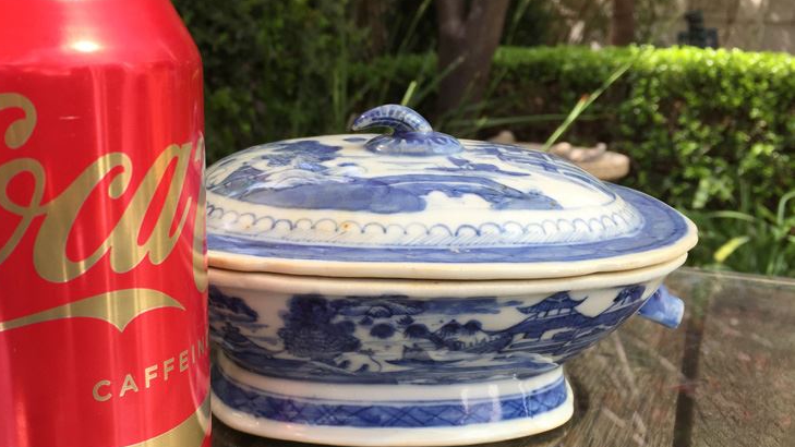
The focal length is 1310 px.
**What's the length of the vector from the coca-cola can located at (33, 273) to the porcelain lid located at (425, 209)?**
The vector from the coca-cola can located at (33, 273) to the porcelain lid located at (425, 209) has a length of 4.7 inches.

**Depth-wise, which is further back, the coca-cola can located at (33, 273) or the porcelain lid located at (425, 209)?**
Comparing the coca-cola can located at (33, 273) with the porcelain lid located at (425, 209), the object at greater depth is the porcelain lid.

